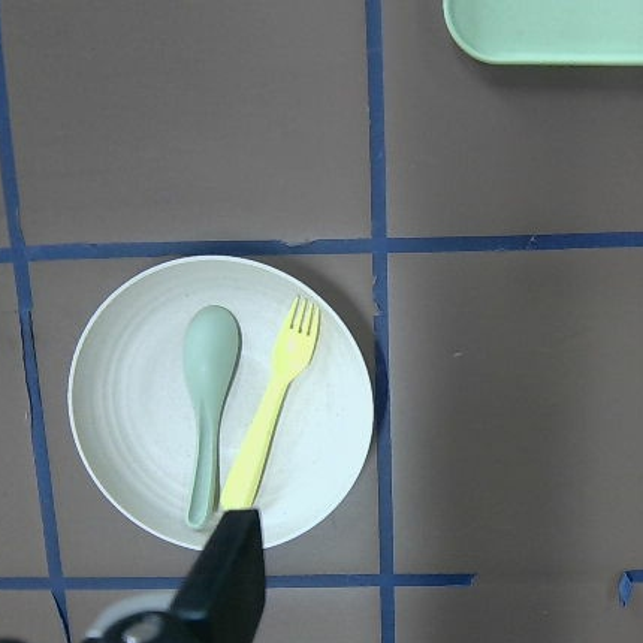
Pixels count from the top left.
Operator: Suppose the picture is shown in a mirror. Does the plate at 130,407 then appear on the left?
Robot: no
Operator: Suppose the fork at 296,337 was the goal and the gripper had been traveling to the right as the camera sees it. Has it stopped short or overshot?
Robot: overshot
